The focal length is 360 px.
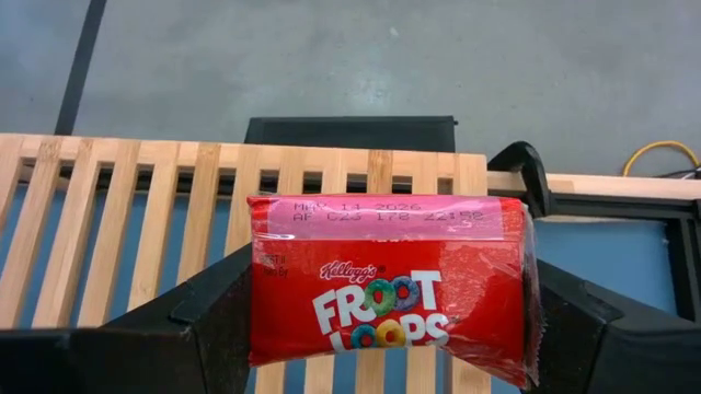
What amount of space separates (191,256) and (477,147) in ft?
3.912

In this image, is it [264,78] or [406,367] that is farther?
[264,78]

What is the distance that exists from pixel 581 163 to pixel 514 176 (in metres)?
1.047

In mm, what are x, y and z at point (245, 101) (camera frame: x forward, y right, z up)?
(1356, -388, 352)

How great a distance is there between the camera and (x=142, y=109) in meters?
1.379

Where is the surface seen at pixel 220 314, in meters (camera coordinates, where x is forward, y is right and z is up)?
(0.071, -0.025, -0.024)

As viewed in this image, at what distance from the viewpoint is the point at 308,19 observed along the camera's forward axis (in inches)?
56.26

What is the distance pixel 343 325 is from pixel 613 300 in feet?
0.178

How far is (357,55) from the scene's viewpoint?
137.5 cm

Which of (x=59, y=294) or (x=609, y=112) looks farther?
(x=609, y=112)

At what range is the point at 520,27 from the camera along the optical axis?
1.363 m

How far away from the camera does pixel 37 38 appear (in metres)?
1.498

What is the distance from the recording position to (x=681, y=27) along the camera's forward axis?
4.306 feet

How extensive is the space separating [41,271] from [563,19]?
169.0 cm

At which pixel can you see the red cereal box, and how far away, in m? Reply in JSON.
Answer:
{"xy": [391, 287], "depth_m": 0.082}

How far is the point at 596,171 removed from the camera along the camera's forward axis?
3.949 feet

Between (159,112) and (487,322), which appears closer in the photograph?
(487,322)

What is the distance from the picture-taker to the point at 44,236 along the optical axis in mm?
227
